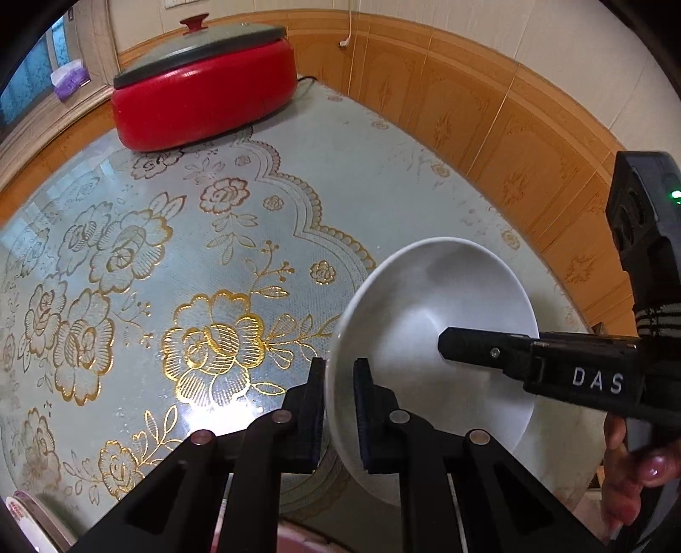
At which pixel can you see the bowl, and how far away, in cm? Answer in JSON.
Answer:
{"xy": [430, 340], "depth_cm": 13.9}

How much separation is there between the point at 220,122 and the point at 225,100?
31mm

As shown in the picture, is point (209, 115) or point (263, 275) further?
point (209, 115)

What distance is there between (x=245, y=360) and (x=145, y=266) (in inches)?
5.25

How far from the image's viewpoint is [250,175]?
9.67 inches

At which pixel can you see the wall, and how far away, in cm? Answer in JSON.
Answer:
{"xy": [511, 128], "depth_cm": 58.1}

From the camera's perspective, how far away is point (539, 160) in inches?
22.12

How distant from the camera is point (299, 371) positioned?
0.168 metres

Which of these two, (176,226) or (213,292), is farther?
(176,226)

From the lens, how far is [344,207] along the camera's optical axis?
0.765ft

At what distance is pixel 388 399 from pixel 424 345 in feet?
0.209

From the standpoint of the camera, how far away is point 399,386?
0.132 metres

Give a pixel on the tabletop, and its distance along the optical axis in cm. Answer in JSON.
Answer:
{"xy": [383, 170], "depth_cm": 26.4}

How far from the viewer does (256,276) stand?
195 millimetres

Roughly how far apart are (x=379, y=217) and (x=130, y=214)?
0.271m

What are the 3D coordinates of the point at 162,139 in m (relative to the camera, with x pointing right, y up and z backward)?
(-0.227, 0.204, -0.235)

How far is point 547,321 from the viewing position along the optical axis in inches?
7.96

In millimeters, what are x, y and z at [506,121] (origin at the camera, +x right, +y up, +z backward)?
(550, 576, -579)

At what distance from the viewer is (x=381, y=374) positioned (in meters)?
0.132

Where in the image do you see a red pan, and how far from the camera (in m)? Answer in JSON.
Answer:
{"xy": [204, 94], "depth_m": 0.209}

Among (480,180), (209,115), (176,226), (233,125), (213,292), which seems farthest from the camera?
(480,180)
